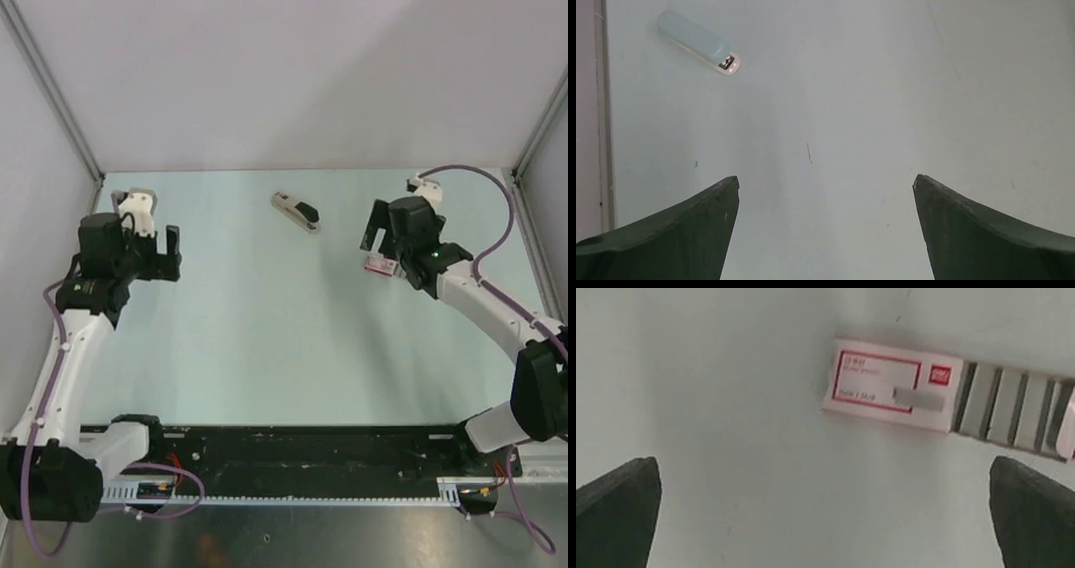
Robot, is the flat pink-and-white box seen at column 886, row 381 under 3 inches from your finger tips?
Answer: no
